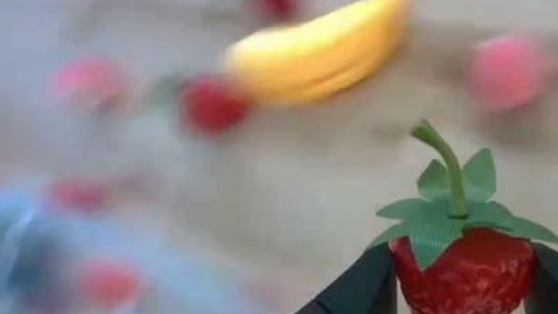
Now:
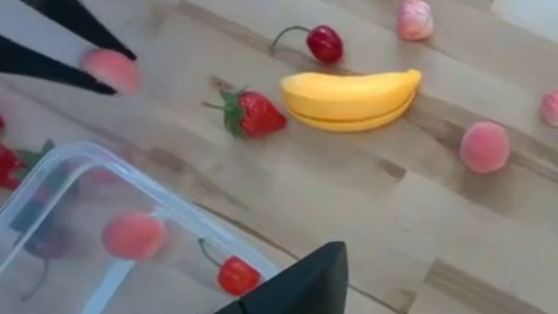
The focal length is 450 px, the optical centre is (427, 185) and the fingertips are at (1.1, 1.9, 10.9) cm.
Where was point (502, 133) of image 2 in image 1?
[532, 45]
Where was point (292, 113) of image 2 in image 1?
[253, 90]
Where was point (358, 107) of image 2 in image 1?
[334, 55]
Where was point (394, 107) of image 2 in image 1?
[380, 44]
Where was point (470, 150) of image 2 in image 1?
[490, 79]
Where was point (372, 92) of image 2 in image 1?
[346, 31]
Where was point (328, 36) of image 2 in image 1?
out of view
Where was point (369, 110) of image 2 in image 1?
[348, 55]
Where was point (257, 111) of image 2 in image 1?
[203, 103]
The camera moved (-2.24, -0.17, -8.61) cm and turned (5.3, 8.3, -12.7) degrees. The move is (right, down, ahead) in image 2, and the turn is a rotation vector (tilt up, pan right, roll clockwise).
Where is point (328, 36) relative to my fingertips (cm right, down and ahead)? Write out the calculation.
Same point in image 1: out of view, so can't triangulate
Depth by eye ≈ 30.8 cm
Right of the camera = (x − centre x) × depth ÷ focal length = (328 − 427) × 30.8 ÷ 450 = -6.8 cm
Down from the camera = (y − centre y) × depth ÷ focal length = (36 − 185) × 30.8 ÷ 450 = -10.2 cm
Offset = (right, down, depth) − fingertips = (-6.8, -10.2, 30.8) − (1.1, 1.9, 10.9) = (-7.9, -12.1, 19.9) cm
If I closed now, would that point be between the fingertips? no
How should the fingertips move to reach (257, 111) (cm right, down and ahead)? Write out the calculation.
Same point in image 1: (203, 103)
Lens distortion: small
With the camera's turn undone = (203, 103) rotated by (-5.3, -8.3, 12.7) degrees = (142, 82)
Shift in x = 142 − 257 = -115 px
Pixels from centre = 142 − 427 = -285 px
Depth = (focal length × move right − pixels from centre × move ahead) ÷ shift = (450 × (-2.24) − (-285) × (-8.61)) ÷ (-115) = (-1008 − 2453.85) ÷ (-115) = -3461.85 ÷ (-115) = 30.1 cm
Right of the camera = (x − centre x) × depth ÷ focal length = (257 − 427) × 30.1 ÷ 450 = -11.4 cm
Down from the camera = (y − centre y) × depth ÷ focal length = (111 − 185) × 30.1 ÷ 450 = -4.9 cm
Offset = (right, down, depth) − fingertips = (-11.4, -4.9, 30.1) − (1.1, 1.9, 10.9) = (-12.5, -6.8, 19.2) cm
If I closed now, would that point be between the fingertips? no
